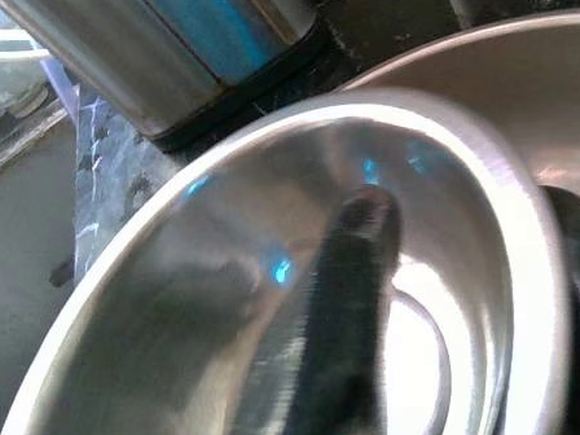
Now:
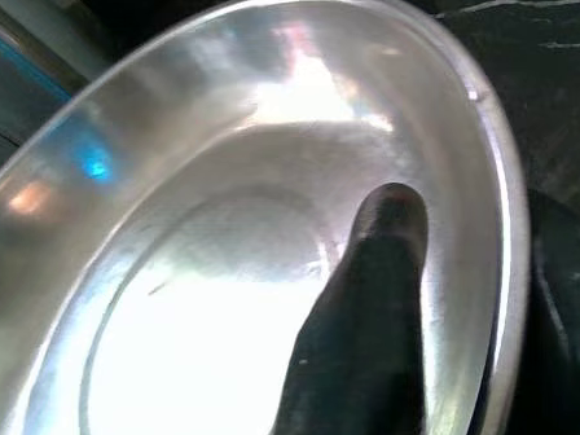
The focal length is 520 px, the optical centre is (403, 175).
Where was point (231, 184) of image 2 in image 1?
hidden
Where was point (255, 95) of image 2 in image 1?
hidden
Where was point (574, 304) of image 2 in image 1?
on the gripper
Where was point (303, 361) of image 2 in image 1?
on the gripper
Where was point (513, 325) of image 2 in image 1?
moved
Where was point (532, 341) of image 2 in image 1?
on the gripper
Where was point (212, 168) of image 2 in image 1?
hidden
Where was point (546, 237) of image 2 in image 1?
on the gripper
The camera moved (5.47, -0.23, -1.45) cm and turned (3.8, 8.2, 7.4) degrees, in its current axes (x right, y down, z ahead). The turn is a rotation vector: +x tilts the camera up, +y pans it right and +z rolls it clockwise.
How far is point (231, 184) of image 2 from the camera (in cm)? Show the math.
In image 1: hidden, so can't triangulate
Depth ≈ 17.2 cm
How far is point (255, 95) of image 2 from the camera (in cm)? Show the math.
In image 1: hidden, so can't triangulate
Depth ≈ 18.0 cm
